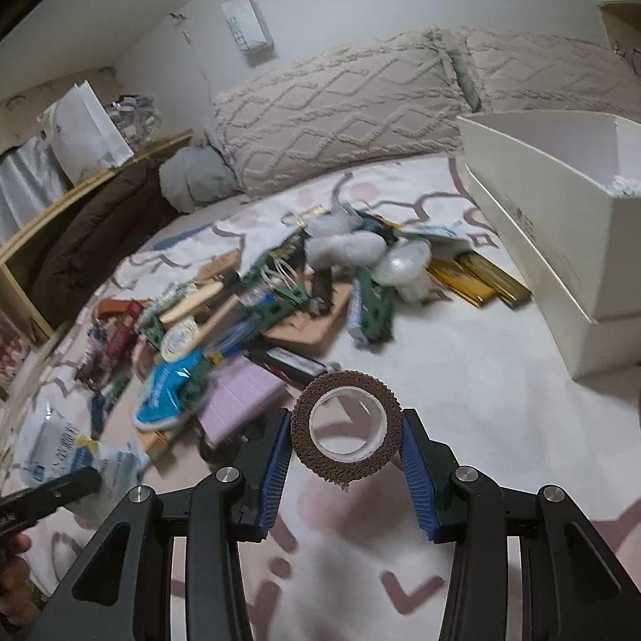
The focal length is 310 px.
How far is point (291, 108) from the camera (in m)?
0.600
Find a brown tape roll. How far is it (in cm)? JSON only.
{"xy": [339, 468], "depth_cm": 10.2}
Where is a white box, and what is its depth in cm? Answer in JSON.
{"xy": [591, 345], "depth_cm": 13.0}
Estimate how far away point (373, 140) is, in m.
0.629
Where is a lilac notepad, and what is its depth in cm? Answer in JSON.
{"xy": [246, 388], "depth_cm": 20.9}
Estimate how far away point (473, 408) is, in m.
0.159
